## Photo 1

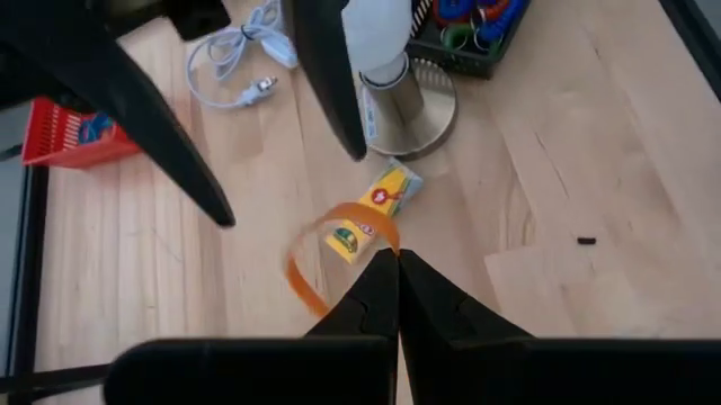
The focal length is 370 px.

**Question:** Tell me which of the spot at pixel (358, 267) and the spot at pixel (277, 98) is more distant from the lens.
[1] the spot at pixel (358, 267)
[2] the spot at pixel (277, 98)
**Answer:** 2

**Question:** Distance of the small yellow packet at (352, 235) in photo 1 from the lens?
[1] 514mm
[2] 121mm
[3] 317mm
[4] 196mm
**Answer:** 3

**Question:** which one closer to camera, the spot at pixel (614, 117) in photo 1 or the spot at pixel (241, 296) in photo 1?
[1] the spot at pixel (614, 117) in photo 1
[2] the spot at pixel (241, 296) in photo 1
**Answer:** 1

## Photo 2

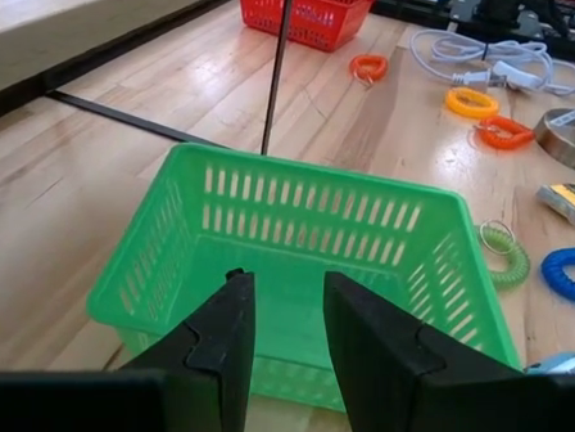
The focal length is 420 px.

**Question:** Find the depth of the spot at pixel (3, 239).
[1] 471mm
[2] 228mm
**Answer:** 2

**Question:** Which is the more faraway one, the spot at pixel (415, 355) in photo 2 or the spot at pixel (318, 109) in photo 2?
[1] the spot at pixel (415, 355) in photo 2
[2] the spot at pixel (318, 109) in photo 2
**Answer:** 2

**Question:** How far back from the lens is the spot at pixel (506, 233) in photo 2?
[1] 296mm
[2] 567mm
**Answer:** 1

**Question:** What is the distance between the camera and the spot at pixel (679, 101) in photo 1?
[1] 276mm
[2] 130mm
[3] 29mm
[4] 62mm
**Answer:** 1

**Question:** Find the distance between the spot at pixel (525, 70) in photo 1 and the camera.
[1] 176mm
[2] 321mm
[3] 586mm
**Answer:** 2

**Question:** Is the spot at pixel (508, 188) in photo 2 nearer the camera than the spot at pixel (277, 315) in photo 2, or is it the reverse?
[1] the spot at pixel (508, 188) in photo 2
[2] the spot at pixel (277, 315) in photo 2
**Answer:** 2

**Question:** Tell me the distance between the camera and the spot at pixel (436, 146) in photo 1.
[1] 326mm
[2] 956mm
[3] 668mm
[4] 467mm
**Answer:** 1

